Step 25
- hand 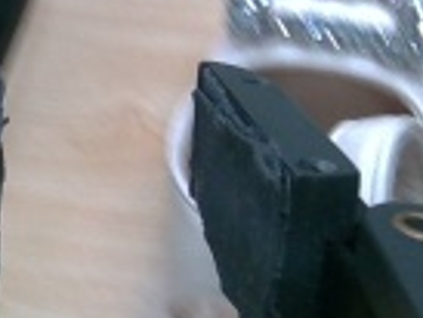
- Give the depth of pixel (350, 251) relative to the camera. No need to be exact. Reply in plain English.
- The depth of pixel (350, 251) is 81mm.
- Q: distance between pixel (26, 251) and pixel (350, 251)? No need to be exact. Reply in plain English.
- Straight-line distance, pixel (26, 251) to pixel (350, 251): 156mm.
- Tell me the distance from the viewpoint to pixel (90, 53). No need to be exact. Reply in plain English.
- The camera is separated from pixel (90, 53) by 253mm.
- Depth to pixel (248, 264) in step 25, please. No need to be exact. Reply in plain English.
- From the lens, pixel (248, 264) in step 25 is about 90mm away.
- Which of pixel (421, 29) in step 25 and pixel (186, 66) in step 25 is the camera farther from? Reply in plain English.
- As for pixel (421, 29) in step 25 and pixel (186, 66) in step 25, the farther away is pixel (186, 66) in step 25.
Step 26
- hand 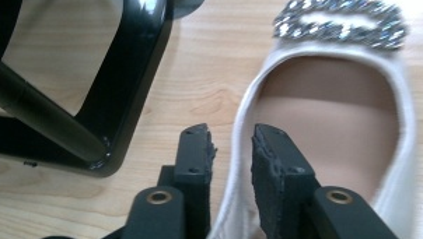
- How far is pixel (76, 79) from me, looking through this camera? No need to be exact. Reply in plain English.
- Measured from the camera, pixel (76, 79) is 236mm away.
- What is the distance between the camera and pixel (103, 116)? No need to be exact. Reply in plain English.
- The camera's distance to pixel (103, 116) comes out to 196mm.
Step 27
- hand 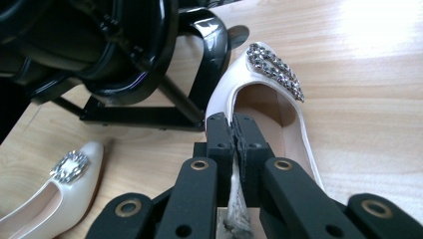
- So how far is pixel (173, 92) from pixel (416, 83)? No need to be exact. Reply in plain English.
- The direct distance between pixel (173, 92) and pixel (416, 83) works out to 214mm.
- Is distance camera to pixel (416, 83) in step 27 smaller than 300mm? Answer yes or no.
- yes
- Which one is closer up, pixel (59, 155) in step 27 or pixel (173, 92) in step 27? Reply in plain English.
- Of pixel (59, 155) in step 27 and pixel (173, 92) in step 27, the shallower in depth is pixel (173, 92) in step 27.
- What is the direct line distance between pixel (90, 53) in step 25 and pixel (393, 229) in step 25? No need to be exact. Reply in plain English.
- Pixel (90, 53) in step 25 and pixel (393, 229) in step 25 sit about 194mm from each other.
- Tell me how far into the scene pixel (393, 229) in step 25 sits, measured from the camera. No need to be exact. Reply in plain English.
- Seen from the camera, pixel (393, 229) in step 25 lies at a depth of 76mm.
